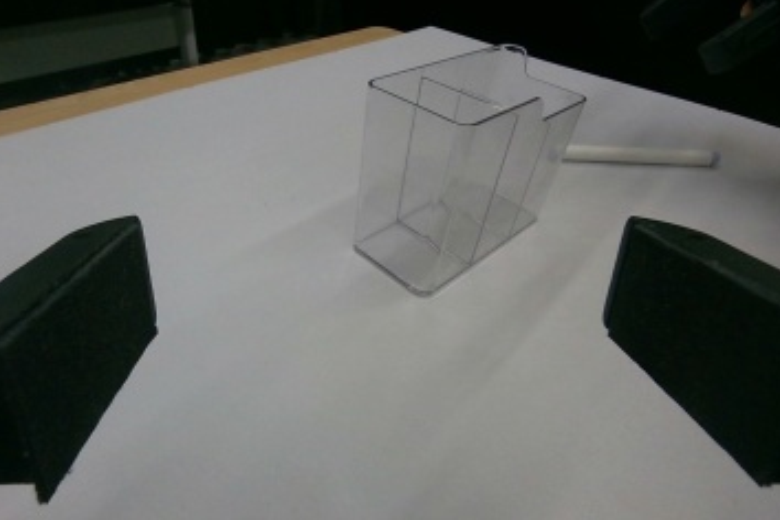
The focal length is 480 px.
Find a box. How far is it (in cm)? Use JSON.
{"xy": [461, 166], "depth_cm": 21.4}
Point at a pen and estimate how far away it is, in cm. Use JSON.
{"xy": [637, 155], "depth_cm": 39.6}
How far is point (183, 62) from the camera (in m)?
1.901
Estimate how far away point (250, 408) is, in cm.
20.3
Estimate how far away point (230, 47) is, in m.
2.451
